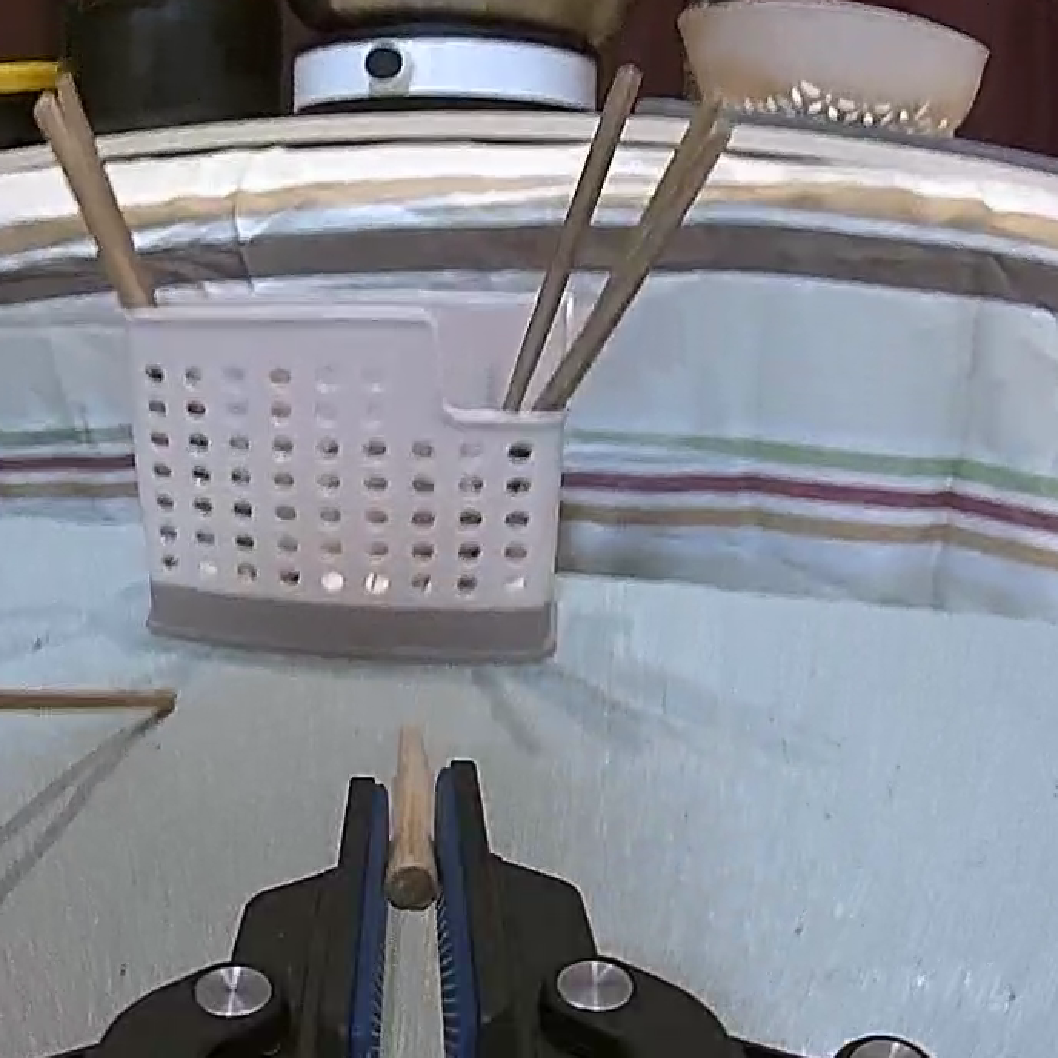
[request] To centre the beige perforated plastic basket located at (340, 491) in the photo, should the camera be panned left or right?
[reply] left
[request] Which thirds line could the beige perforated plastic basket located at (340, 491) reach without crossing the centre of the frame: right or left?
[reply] left
